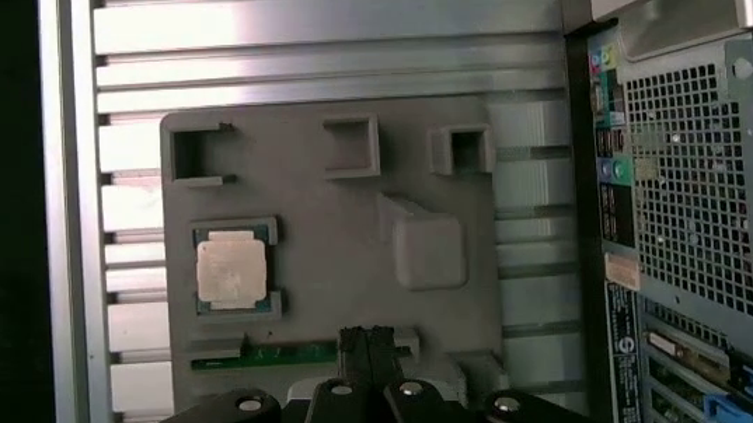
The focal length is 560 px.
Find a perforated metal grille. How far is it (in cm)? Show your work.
Pixel: (682, 126)
Edge pixels: (679, 71), (697, 293)
Size in pixels = √((697 − 679)² + (293 − 71)²) = 223 px
Actual size ≈ 10.9 cm
Depth = focal length × actual size / size in pixels = 560 × 10.9 / 223 = 27.4 cm
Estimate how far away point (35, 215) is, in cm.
120.0
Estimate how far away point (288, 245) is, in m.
0.365
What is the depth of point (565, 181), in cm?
37.6
